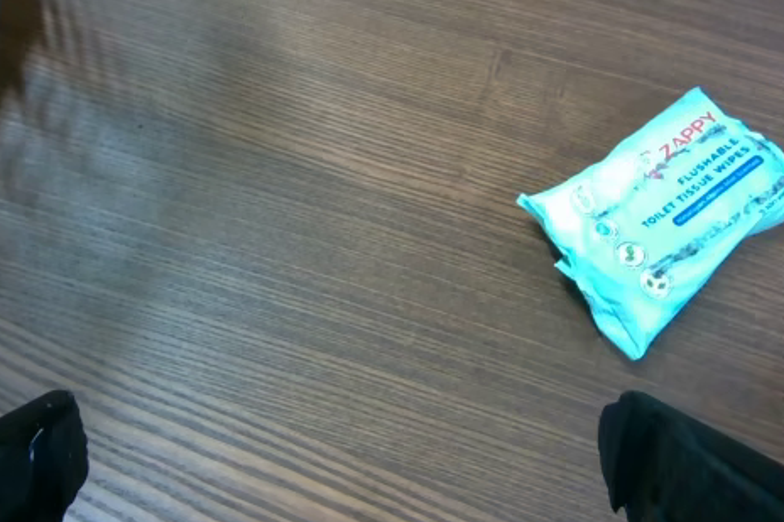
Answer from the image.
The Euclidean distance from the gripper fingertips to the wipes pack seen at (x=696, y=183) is 22 cm.
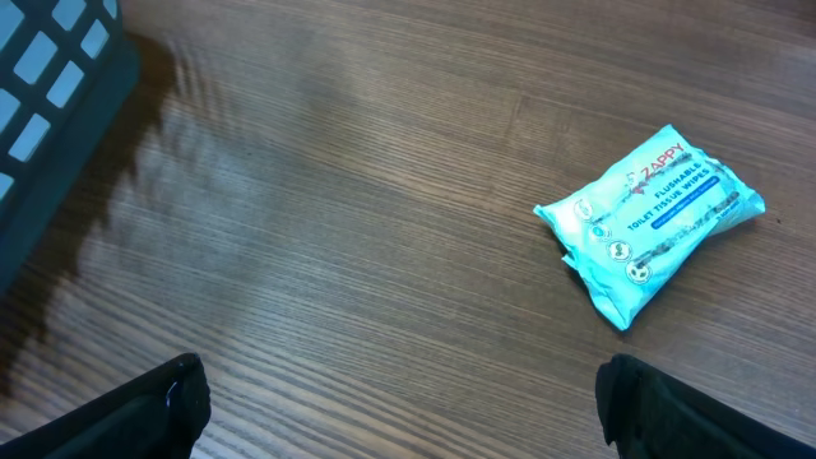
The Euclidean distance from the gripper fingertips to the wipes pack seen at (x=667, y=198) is 22 cm.
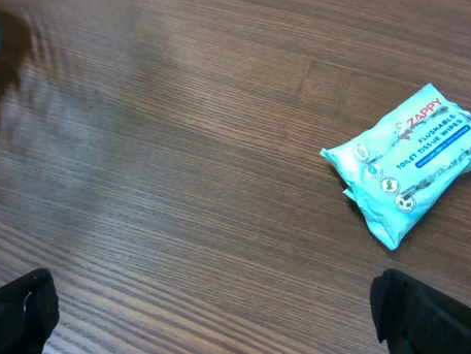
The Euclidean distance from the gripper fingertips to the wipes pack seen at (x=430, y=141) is 22 cm.
